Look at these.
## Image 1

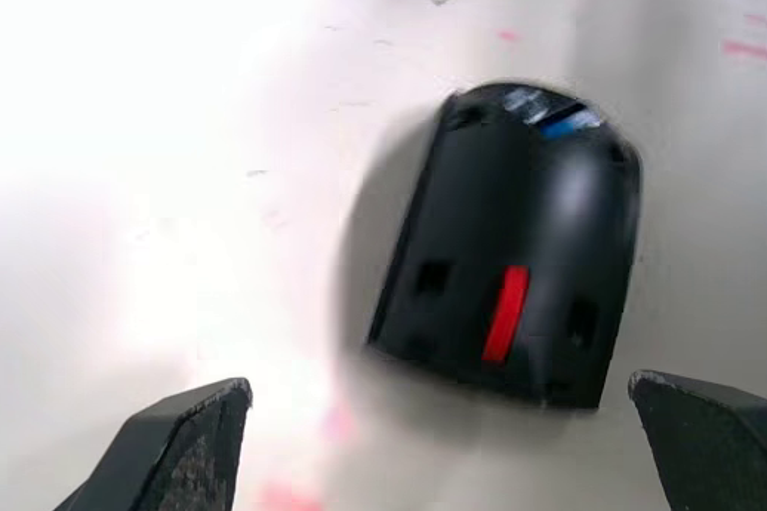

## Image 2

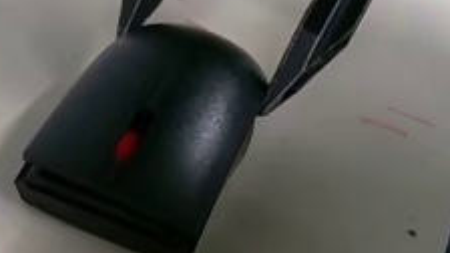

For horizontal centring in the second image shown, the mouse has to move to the right.
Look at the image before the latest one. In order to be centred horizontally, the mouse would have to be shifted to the left.
